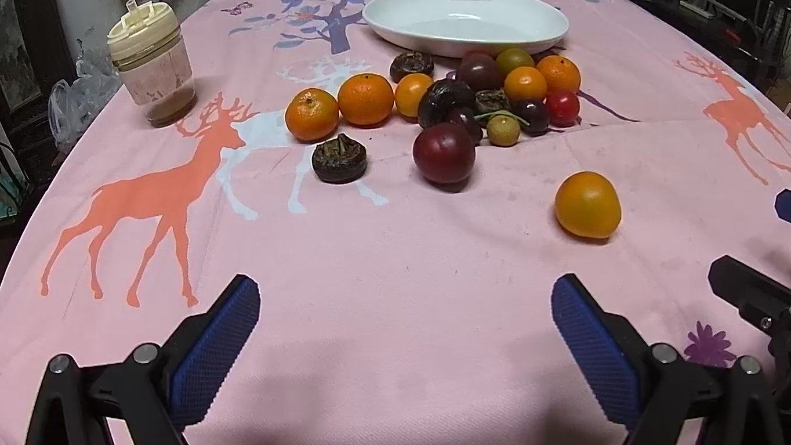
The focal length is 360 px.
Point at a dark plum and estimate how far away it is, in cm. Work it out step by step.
Pixel: (443, 153)
Opposite edges: (413, 156), (475, 156)
Size in pixels = 475 - 413 = 62 px
True size ≈ 3.9 cm
Distance from the camera = focal length · true size / size in pixels = 360 · 3.9 / 62 = 22.6 cm
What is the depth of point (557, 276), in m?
0.174
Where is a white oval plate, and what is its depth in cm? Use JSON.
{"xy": [465, 21], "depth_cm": 44.3}
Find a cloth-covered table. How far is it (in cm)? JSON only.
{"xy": [410, 291], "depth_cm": 17.6}
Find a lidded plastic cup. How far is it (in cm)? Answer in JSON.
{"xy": [152, 68], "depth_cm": 27.2}
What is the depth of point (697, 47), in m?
0.401
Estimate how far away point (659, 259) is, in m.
0.168
